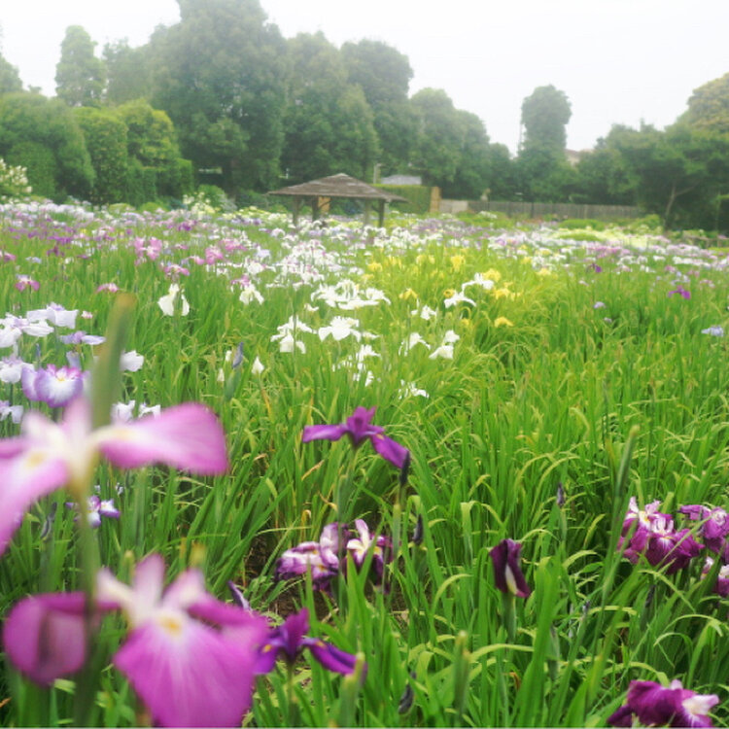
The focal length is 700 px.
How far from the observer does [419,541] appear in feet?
3.69

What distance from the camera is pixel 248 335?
3348 millimetres

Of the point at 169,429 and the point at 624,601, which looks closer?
the point at 169,429

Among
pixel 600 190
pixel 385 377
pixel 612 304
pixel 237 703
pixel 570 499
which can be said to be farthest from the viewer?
pixel 600 190

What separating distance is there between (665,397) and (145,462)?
9.42 ft

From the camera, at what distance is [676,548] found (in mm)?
1452

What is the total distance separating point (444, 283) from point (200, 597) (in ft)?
18.0

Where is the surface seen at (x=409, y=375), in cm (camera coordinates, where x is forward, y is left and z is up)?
(279, -18, -4)

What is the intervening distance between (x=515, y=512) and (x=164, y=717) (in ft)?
6.01

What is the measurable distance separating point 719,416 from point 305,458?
68.5 inches

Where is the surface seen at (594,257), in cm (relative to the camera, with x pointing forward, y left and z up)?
(1021, -338, 158)

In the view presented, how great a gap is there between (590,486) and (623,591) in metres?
0.92

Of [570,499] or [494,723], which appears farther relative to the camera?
[570,499]

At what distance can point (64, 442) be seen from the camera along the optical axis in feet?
1.27

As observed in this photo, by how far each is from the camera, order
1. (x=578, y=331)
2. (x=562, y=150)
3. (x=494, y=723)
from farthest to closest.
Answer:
1. (x=562, y=150)
2. (x=578, y=331)
3. (x=494, y=723)

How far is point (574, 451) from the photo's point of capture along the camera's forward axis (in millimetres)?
2314

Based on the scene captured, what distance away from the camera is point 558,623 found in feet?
5.11

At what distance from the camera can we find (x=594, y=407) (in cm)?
237

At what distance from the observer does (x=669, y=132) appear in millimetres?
34000

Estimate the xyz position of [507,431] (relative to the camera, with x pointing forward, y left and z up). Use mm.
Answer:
(2230, -460, -214)

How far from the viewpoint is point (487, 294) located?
5133 mm

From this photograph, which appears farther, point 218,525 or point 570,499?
point 570,499

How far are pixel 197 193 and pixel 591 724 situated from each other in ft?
94.2
